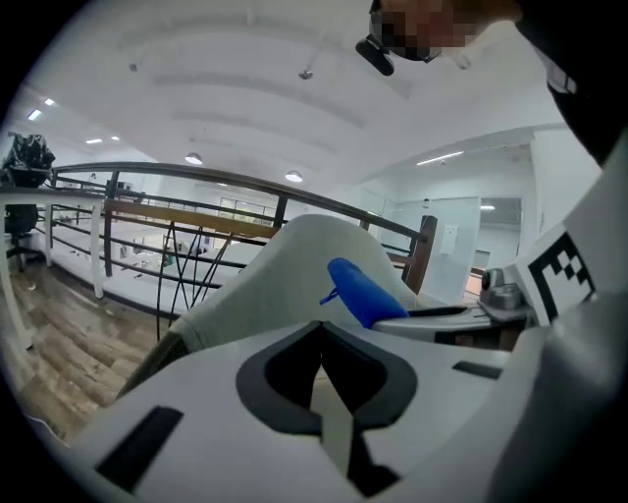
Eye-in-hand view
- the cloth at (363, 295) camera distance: 14 centimetres
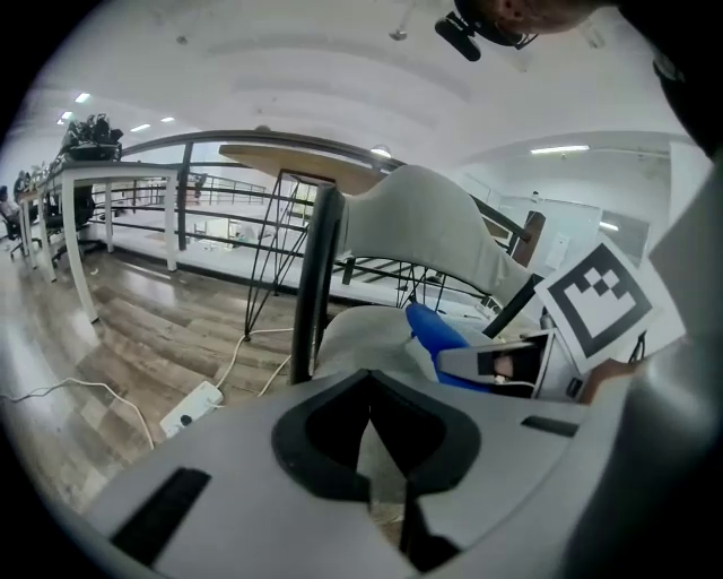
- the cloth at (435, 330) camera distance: 19 centimetres
